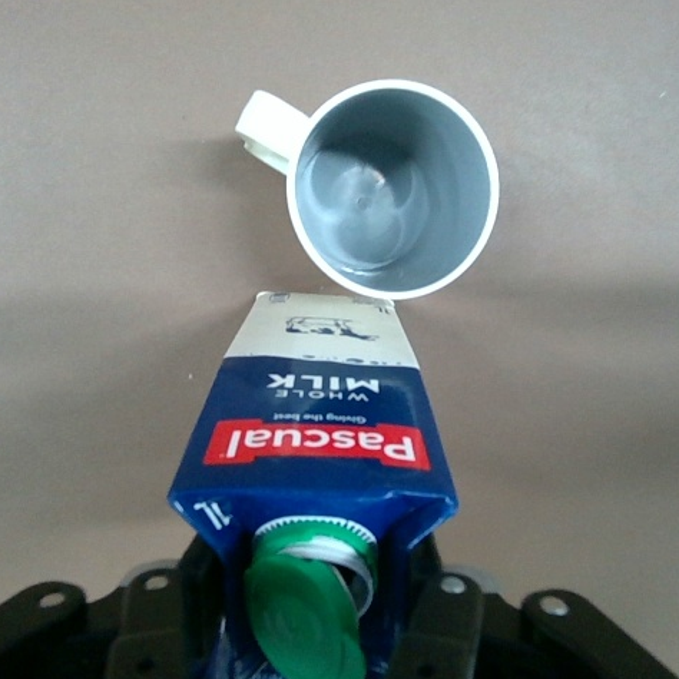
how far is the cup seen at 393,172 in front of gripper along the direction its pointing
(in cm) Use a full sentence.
Depth-wise, along the approach, the cup seen at 393,172 lies in front of the fingers by 14.8 cm.
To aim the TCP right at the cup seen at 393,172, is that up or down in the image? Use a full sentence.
The gripper, to aim squarely at the cup seen at 393,172, must move in the image up.
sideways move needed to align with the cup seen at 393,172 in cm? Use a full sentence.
Laterally, the cup seen at 393,172 lies away from the gripper tips by 3.1 cm right.
